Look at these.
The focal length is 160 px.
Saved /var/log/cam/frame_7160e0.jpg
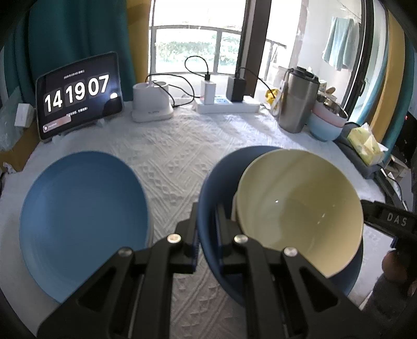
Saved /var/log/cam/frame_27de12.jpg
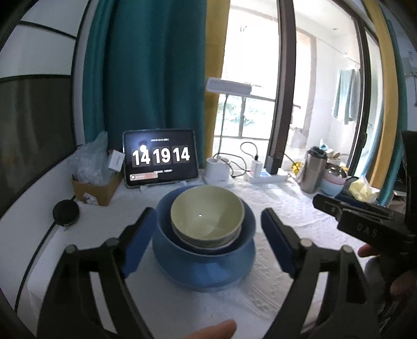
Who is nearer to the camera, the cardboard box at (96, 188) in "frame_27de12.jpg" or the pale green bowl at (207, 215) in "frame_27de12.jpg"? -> It looks like the pale green bowl is nearer.
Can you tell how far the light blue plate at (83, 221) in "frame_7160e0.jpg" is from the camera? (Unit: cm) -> I'd estimate 14.7 cm.
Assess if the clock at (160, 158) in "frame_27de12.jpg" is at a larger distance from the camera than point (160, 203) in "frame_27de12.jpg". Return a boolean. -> True
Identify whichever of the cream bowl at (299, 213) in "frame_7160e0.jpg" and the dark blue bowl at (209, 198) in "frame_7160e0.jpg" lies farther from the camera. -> The cream bowl, by depth.
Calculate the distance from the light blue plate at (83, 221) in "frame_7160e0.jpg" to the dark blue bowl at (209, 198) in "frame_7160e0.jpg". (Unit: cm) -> That's roughly 16.7 cm.
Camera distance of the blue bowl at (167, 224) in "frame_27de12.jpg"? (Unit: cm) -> Roughly 23.5 cm from the viewpoint.
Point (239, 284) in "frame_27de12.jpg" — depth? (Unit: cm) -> It's 22.3 cm away.
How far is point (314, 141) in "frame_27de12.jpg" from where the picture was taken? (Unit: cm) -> About 216.0 cm.
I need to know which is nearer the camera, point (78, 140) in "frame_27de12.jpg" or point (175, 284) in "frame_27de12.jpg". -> Point (175, 284) in "frame_27de12.jpg" sits closer.
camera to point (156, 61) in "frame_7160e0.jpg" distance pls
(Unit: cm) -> Approximately 147.6 cm.
